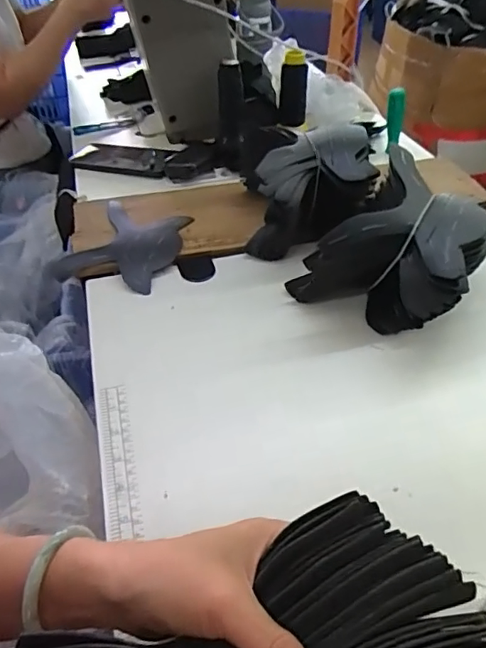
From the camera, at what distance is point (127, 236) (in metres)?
0.645

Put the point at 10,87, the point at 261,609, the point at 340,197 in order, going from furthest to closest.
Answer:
the point at 10,87 → the point at 340,197 → the point at 261,609

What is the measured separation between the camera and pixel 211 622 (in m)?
0.238

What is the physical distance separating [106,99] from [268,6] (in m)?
0.380

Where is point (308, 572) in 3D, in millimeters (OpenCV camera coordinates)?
(31, 117, 244)

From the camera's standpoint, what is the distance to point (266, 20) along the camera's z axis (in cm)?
107.2

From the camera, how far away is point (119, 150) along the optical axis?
2.855 feet

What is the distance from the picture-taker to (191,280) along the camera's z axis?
59.7 centimetres

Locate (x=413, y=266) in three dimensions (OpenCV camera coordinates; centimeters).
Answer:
(16.0, -5.4, 48.8)

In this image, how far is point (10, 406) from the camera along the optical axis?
0.429 meters

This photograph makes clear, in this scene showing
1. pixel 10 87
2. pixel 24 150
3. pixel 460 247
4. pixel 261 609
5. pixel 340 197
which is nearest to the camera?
pixel 261 609

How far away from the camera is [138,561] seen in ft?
0.867

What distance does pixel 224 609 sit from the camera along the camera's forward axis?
23.8cm

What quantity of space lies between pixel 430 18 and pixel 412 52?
147 millimetres

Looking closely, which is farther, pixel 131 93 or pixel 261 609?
pixel 131 93

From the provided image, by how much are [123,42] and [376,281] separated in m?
1.138

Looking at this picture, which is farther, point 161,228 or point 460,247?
point 161,228

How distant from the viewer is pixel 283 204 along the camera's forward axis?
56.0 centimetres

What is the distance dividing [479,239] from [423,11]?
2.177 meters

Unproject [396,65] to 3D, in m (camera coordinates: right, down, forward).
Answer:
(0.689, -1.163, 2.341)

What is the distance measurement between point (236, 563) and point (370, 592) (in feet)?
0.211

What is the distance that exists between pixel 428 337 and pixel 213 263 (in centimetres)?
25.6

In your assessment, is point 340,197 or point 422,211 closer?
point 422,211
